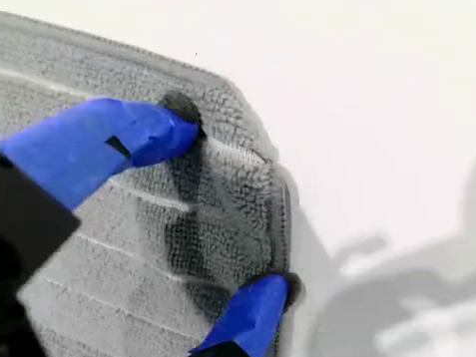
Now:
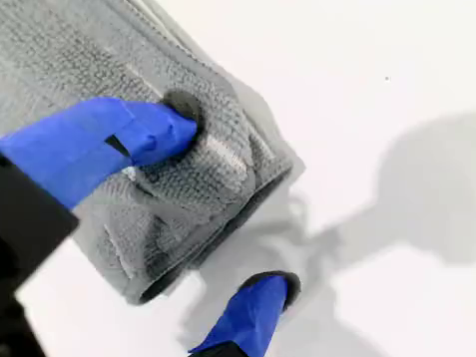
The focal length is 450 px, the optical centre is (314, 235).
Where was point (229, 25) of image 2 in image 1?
out of view
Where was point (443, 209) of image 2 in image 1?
out of view
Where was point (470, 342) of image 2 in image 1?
out of view
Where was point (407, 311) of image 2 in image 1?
out of view
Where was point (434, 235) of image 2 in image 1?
out of view
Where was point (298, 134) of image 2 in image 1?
out of view
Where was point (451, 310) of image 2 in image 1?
out of view
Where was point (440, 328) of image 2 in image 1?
out of view
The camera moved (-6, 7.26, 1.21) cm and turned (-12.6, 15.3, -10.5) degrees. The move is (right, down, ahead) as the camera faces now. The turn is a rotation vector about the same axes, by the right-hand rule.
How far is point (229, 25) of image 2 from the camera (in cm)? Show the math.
In image 1: out of view, so can't triangulate
Estimated depth ~ 15.1 cm
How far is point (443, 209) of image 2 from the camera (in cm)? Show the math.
In image 1: out of view, so can't triangulate
Estimated depth ~ 16.5 cm
